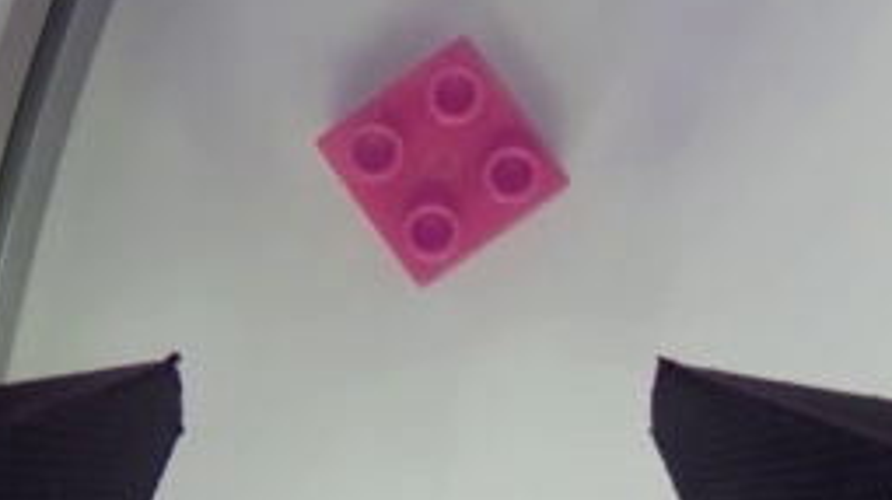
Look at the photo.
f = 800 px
Query: The pink brick at [442, 159]: how wide in cm?
Result: 3.1 cm
